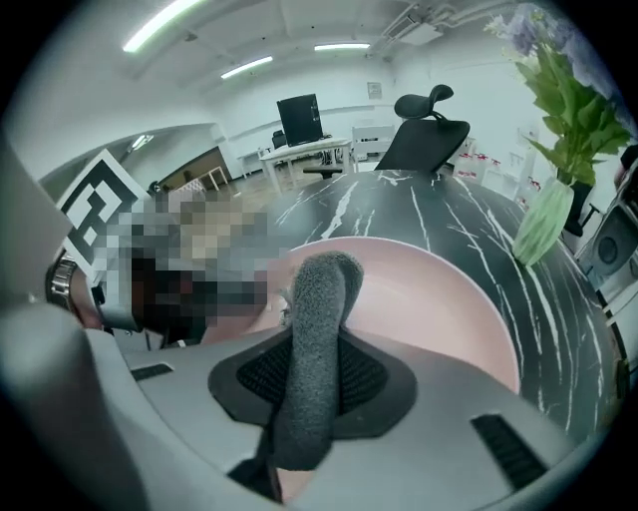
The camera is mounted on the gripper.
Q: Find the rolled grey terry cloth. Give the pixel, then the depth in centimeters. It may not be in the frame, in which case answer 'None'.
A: [319, 310], 7.4cm
